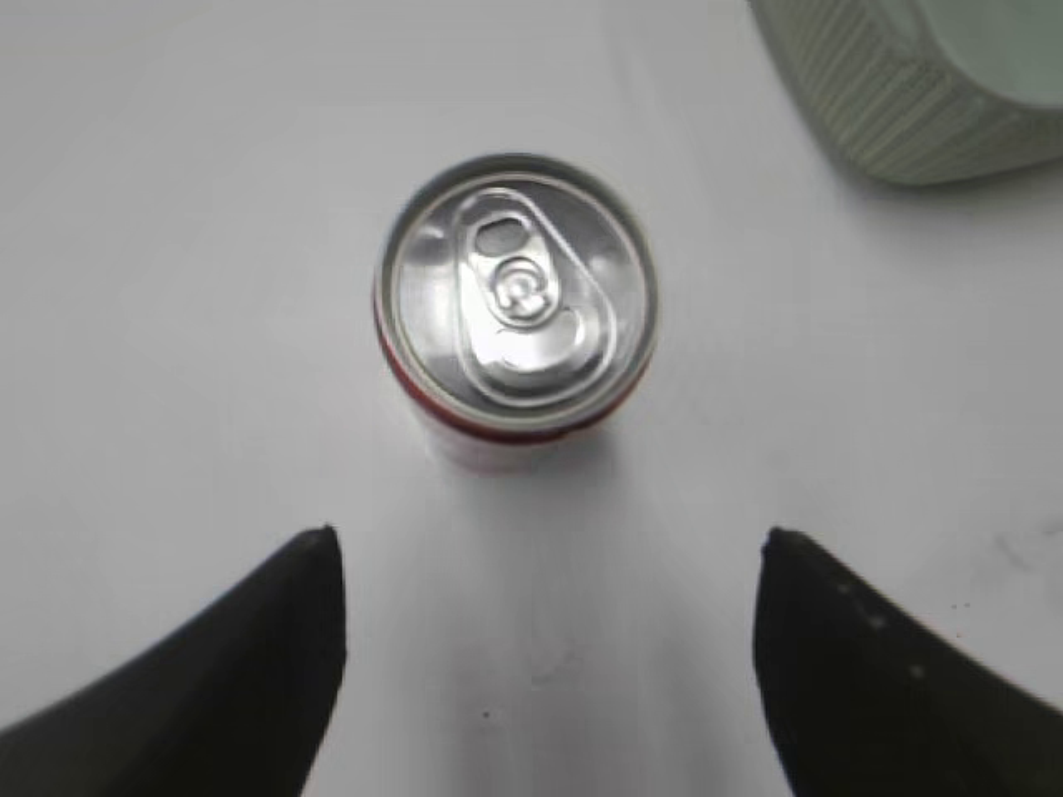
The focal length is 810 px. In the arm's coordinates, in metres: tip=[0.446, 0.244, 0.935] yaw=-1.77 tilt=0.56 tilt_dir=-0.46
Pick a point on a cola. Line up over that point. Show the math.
Cola: at (517, 303)
Where the gripper would land: (458, 542)
Error right in the image: about 0.002 m
Error up in the image: about 0.056 m
Image right, in the arm's axes = (cos(yaw), sin(yaw)) = (cos(-1.77), sin(-1.77)) = (-0.198, -0.980)
Image up, in the arm's axes = (-sin(yaw), cos(yaw)) = (0.980, -0.198)
Move = error right * image right + error up * image up = 0.002 * (-0.198, -0.980) + 0.056 * (0.980, -0.198) = (0.054, -0.013) m
New position = tip + move = (0.446, 0.244) + (0.054, -0.013) = (0.500, 0.231) m
Length of the move = sqrt(0.054^2 + (-0.013)^2) = 0.056 m
Already lined up (within 0.02 m)? 0.056 >= 0.02, so no
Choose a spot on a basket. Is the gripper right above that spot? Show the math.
Basket: at (930, 92)
Where the gripper would land: (458, 542)
Error right in the image: about 0.157 m
Error up in the image: about 0.158 m
Image right, in the arm's axes = (cos(yaw), sin(yaw)) = (cos(-1.77), sin(-1.77)) = (-0.198, -0.980)
Image up, in the arm's axes = (-sin(yaw), cos(yaw)) = (0.980, -0.198)
Move = error right * image right + error up * image up = 0.157 * (-0.198, -0.980) + 0.158 * (0.980, -0.198) = (0.124, -0.185) m
New position = tip + move = (0.446, 0.244) + (0.124, -0.185) = (0.570, 0.059) m
Length of the move = sqrt(0.124^2 + (-0.185)^2) = 0.223 m
Lined up (within 0.02 m)? 0.223 >= 0.02, so no
